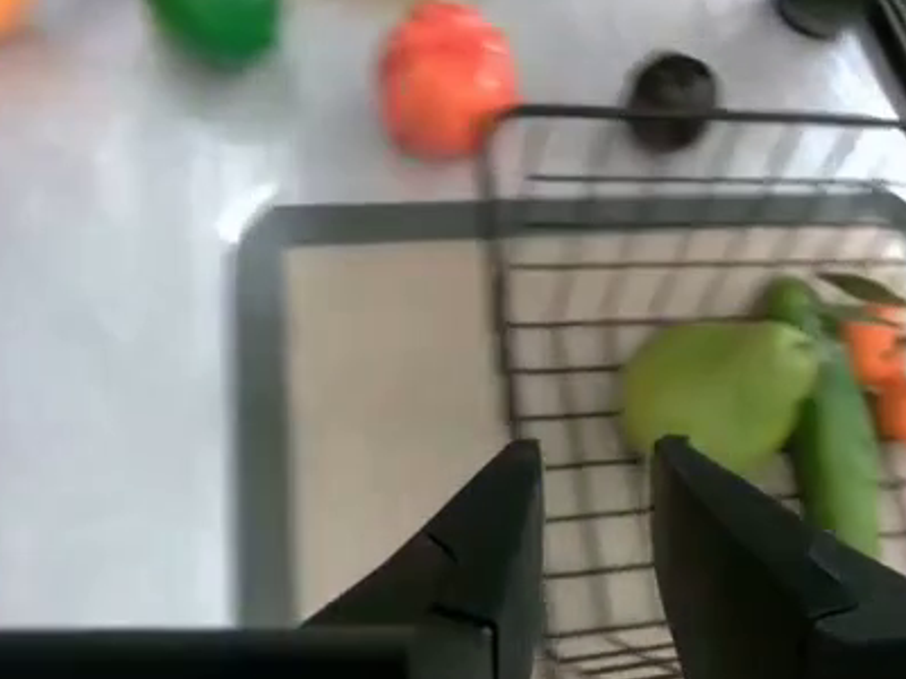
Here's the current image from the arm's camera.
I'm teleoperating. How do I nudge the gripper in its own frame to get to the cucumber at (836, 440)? 0.129 meters to the right / 0.107 meters down / 0.217 meters forward
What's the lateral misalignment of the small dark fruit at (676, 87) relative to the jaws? 0.064 meters to the right
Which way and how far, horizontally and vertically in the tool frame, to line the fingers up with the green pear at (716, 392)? 0.063 meters to the right / 0.070 meters down
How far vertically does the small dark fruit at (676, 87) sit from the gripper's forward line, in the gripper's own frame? 0.050 meters up
